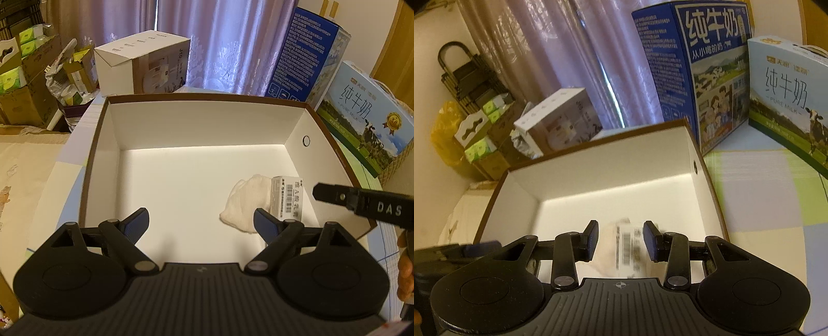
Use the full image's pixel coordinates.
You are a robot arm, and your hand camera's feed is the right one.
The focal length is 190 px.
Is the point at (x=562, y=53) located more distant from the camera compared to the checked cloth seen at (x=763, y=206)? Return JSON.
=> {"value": true}
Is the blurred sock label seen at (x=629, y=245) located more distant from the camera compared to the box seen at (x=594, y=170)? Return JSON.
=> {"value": false}
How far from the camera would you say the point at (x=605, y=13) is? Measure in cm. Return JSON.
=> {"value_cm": 86.1}
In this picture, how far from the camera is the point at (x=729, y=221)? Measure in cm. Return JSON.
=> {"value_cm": 25.3}
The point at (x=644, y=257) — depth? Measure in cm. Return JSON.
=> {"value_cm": 20.0}
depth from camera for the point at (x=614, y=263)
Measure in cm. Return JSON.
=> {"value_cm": 21.2}
